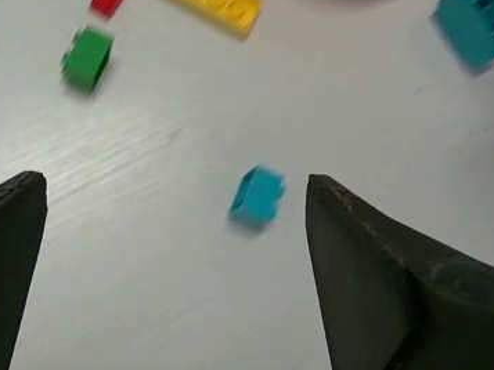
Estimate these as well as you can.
Prompt: Ignoring the half of the frame that the small teal brick at column 475, row 20 is in, which half remains to look at, right or left?
Response: left

Prompt: In the camera view, which side of the tiny red brick at column 107, row 0, right or left, faces away from the gripper?
Response: left

Prompt: Suppose the tiny red brick at column 107, row 0 was the goal and the gripper had been traveling to the left as the camera sees it. Has it overshot or stopped short?
Response: stopped short

Prompt: To tow the small teal brick at column 475, row 20 closer to the centre of the photo, which side of it should the rope be tied to, right or left?
Response: left

